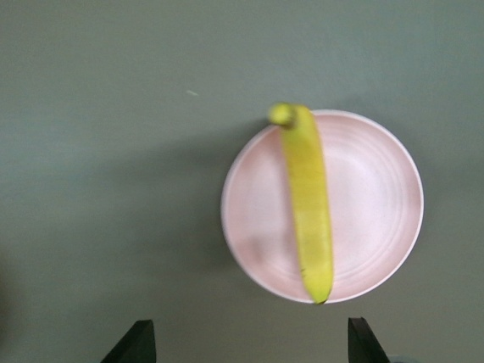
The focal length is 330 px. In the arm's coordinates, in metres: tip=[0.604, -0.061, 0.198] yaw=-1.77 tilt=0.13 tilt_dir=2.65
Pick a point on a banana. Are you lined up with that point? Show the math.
Banana: at (300, 139)
Going straight down, the gripper lands at: (267, 218)
Offset right in the image ≈ 0.031 m
Offset up in the image ≈ 0.084 m
Image right, in the arm's axes = (cos(yaw), sin(yaw)) = (cos(-1.77), sin(-1.77)) = (-0.198, -0.980)
Image up, in the arm's axes = (-sin(yaw), cos(yaw)) = (0.980, -0.198)
Move = offset right × image right + offset up × image up = 0.031 × (-0.198, -0.980) + 0.084 × (0.980, -0.198) = (0.076, -0.047) m
Goal = tip + move = (0.604, -0.061) + (0.076, -0.047) = (0.680, -0.108) m
Distance to move = √(0.076² + (-0.047)²) = 0.089 m
Lined up (within 0.02 m)? 0.089 ≥ 0.02, so no
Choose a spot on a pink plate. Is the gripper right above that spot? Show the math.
Pink plate: at (375, 194)
Going straight down, the gripper lands at: (267, 218)
Offset right in the image ≈ 0.114 m
Offset up in the image ≈ 0.024 m
Image right, in the arm's axes = (cos(yaw), sin(yaw)) = (cos(-1.77), sin(-1.77)) = (-0.198, -0.980)
Image up, in the arm's axes = (-sin(yaw), cos(yaw)) = (0.980, -0.198)
Move = offset right × image right + offset up × image up = 0.114 × (-0.198, -0.980) + 0.024 × (0.980, -0.198) = (0.001, -0.116) m
Goal = tip + move = (0.604, -0.061) + (0.001, -0.116) = (0.605, -0.177) m
Distance to move = √(0.001² + (-0.116)²) = 0.116 m
Lined up (within 0.02 m)? 0.116 ≥ 0.02, so no
